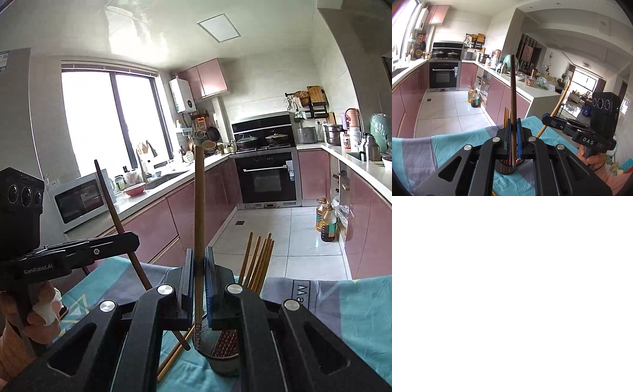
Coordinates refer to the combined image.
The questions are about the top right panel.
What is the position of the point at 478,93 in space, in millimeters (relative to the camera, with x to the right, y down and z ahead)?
(-647, -83, 1659)

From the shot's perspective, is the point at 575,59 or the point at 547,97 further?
the point at 575,59

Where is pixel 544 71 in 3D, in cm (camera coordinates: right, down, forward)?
(160.2, -133.8, 438.6)

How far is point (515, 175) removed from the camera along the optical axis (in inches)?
8.80

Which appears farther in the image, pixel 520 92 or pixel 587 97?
pixel 587 97

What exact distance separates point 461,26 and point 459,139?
2.684m

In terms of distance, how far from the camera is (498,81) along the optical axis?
1114 millimetres

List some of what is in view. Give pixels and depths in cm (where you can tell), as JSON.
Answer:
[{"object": "pink sleeve", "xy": [613, 179]}, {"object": "dark brown chopstick", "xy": [513, 90]}, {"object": "white tiled floor", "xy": [452, 108], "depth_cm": 139.6}]

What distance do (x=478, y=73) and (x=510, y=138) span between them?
193.3 centimetres

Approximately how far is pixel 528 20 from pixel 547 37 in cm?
133.2

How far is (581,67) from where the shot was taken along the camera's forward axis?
4.563 m

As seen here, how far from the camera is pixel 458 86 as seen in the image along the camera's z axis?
1.971 m

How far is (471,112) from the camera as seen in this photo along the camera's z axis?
4.949 feet

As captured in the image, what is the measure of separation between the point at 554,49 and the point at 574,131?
4.694 m

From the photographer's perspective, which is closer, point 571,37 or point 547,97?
point 547,97

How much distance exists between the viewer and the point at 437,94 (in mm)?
1566

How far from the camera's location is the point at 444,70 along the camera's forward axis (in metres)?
1.578

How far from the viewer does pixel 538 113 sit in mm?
880
